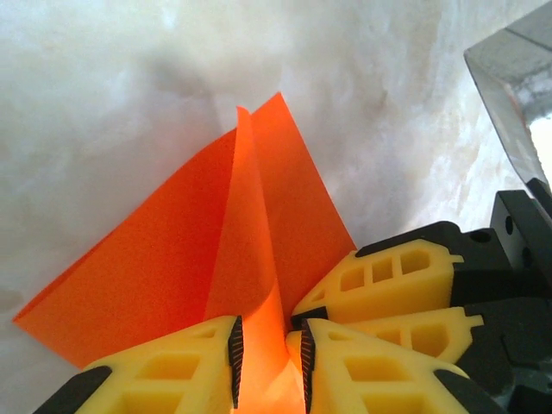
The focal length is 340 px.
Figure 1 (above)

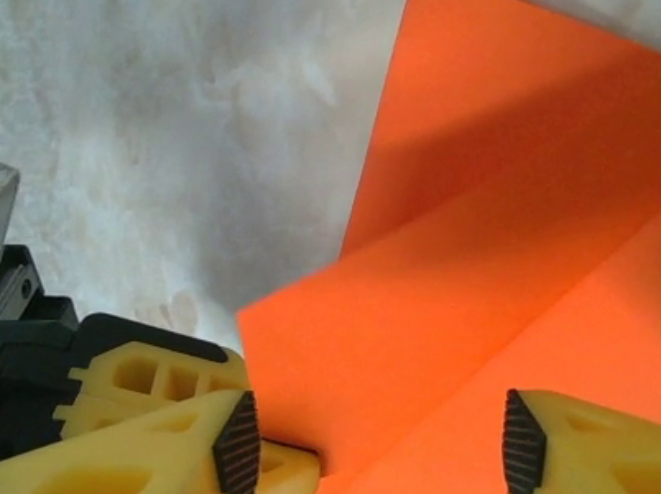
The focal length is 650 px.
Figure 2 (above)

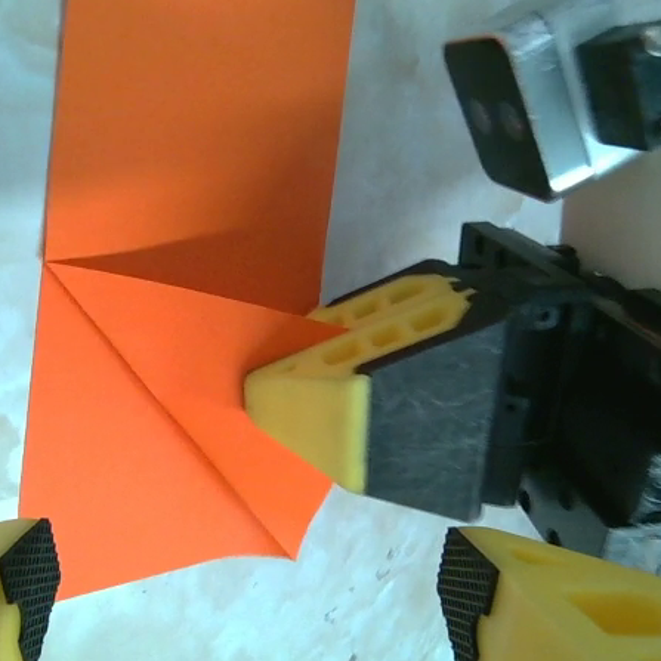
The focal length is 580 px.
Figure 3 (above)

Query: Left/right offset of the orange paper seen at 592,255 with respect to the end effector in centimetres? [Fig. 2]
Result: right 3.7
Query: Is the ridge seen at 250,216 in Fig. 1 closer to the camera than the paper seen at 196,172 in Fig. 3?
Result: Yes
